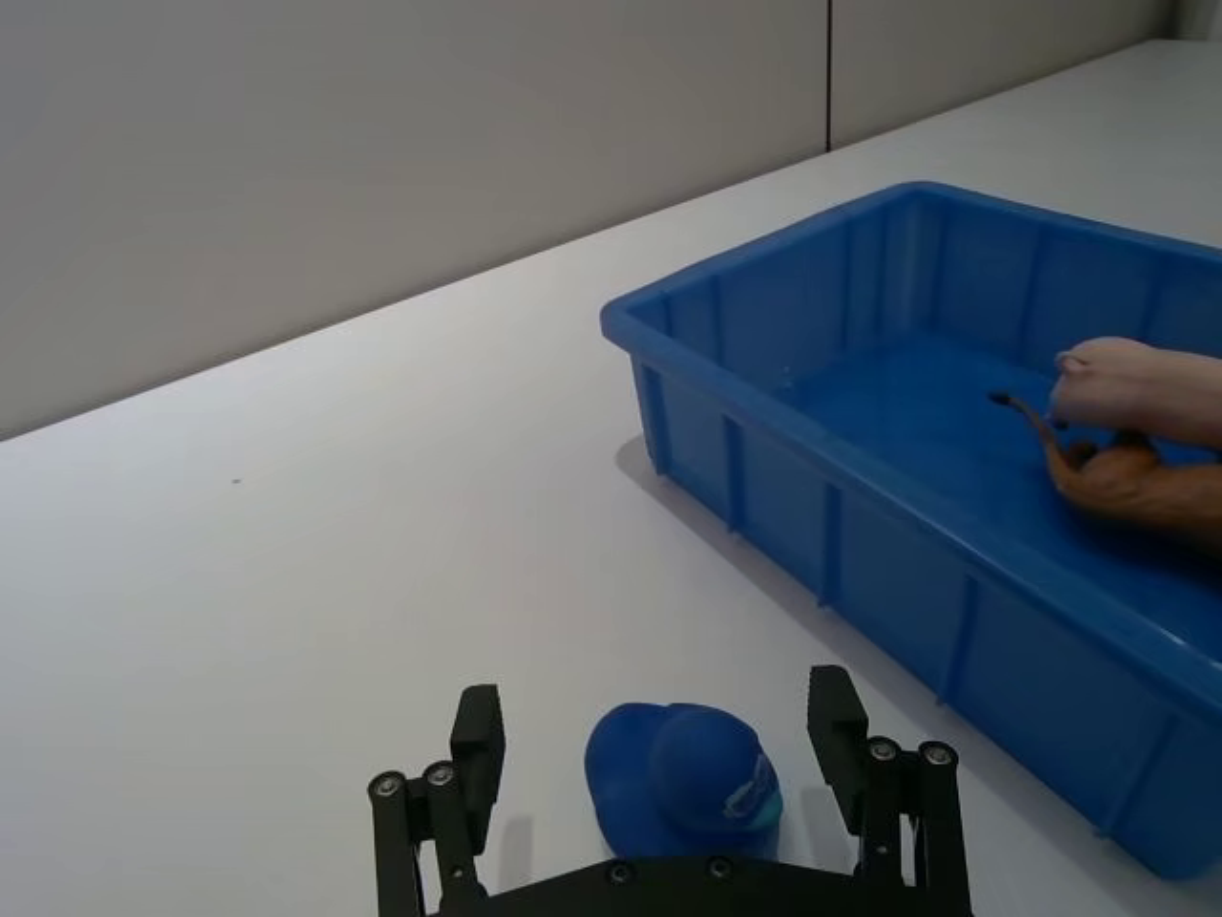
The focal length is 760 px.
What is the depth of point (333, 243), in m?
0.459
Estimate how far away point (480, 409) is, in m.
0.364
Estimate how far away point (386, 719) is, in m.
0.224
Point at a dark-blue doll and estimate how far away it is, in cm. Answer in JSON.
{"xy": [682, 776], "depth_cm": 17.2}
